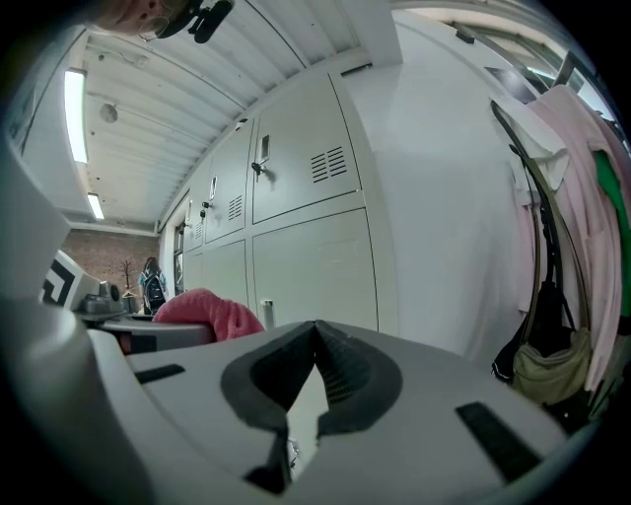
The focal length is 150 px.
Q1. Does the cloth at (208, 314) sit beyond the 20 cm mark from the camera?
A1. no

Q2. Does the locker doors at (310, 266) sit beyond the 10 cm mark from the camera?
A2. yes

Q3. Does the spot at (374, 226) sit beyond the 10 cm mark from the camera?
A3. yes

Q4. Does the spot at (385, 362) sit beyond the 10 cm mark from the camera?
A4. no

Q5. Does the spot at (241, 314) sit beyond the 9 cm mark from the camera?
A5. yes

